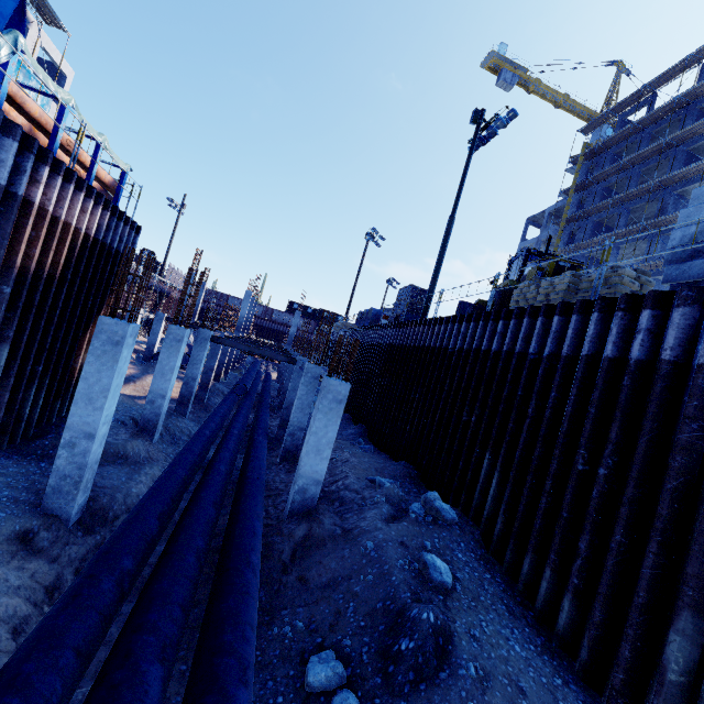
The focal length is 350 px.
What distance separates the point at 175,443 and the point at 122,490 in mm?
5951

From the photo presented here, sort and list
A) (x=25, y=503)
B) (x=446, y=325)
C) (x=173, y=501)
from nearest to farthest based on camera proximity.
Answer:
(x=173, y=501) → (x=25, y=503) → (x=446, y=325)

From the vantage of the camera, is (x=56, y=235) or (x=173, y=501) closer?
(x=173, y=501)

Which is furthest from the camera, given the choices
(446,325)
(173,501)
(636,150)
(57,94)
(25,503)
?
(636,150)

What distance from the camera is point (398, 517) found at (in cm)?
879

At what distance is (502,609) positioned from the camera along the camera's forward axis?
20.7 feet

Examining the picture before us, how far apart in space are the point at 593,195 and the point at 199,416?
46.9 metres

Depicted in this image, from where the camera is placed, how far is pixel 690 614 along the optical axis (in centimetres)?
448

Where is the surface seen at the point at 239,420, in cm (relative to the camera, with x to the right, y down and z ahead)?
(-425, 259, 1328)

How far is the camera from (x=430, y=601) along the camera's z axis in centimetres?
594

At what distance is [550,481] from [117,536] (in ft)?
24.9

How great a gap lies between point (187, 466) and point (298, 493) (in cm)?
264

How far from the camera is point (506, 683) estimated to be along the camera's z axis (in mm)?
4879

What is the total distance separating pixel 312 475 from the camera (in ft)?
27.8

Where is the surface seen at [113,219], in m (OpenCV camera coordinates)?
(-7.62, -4.24, 11.27)

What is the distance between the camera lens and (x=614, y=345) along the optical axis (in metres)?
6.51

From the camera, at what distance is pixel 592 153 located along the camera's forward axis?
1620 inches

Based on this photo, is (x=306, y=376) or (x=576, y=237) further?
(x=576, y=237)

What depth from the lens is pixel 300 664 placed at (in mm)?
5305

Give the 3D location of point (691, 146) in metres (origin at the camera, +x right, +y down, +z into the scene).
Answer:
(29.95, -18.10, 31.06)

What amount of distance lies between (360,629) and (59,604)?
13.7ft

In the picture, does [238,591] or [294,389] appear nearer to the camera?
[238,591]

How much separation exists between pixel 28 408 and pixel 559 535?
43.6 ft
